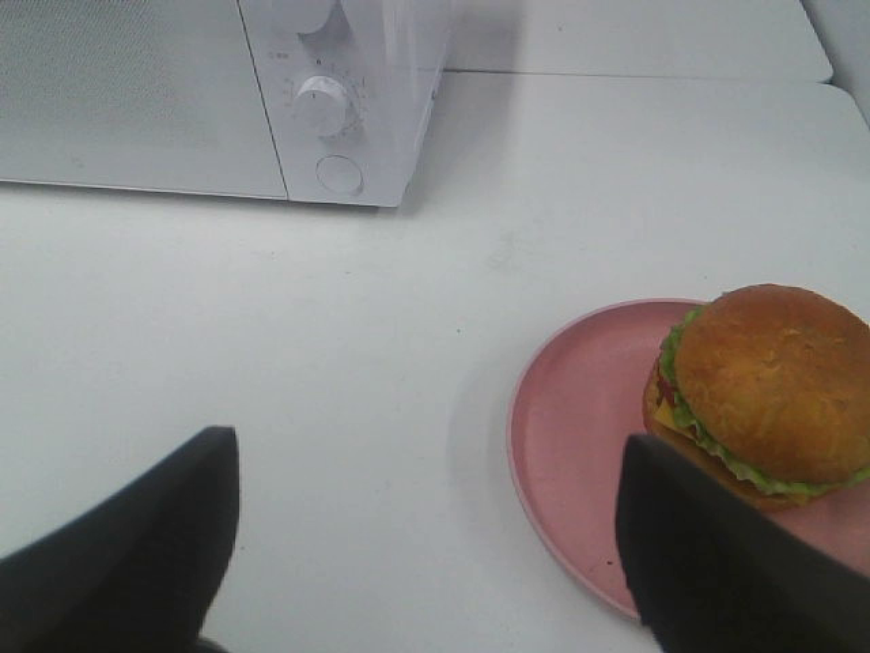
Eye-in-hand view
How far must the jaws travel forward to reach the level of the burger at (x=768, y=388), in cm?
Roughly 16.5 centimetres ahead of the tips.
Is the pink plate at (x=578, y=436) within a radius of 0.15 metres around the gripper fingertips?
No
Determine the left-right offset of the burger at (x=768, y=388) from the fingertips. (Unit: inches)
Just about 5.9 inches right.
